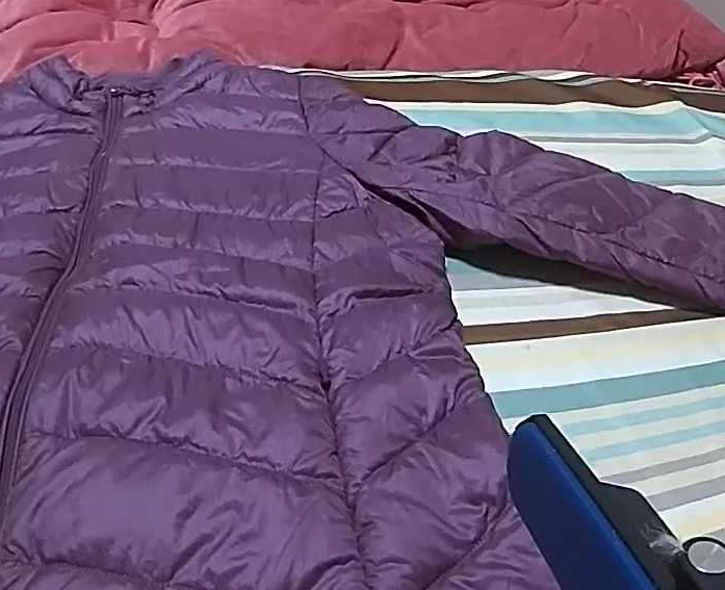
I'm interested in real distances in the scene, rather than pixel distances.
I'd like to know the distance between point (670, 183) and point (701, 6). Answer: 1.711 m
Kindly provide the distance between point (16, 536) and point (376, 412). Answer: 0.156 m
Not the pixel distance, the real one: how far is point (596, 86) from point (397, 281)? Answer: 0.421 m
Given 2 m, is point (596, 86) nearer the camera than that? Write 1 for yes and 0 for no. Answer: 1
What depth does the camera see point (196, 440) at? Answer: 0.249 m
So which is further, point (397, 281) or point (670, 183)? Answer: Point (670, 183)
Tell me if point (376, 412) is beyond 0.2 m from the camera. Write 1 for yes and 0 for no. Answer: 1
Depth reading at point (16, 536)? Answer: 0.206 m
